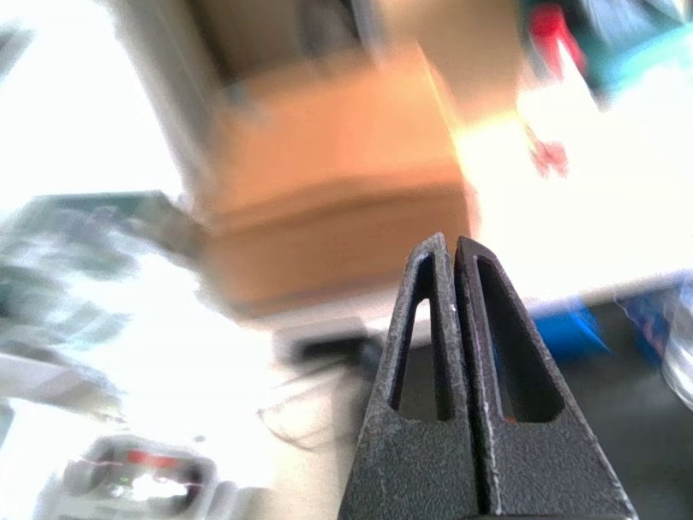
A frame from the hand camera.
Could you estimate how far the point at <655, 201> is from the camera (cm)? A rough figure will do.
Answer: approximately 73 centimetres
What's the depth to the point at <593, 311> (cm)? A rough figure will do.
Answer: approximately 59 centimetres
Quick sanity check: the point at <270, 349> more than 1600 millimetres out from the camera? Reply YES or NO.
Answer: NO
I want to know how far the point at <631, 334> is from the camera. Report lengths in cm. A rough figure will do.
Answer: approximately 56 centimetres
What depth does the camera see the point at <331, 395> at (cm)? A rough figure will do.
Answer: approximately 60 centimetres
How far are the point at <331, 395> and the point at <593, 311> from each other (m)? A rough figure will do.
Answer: approximately 0.30 metres
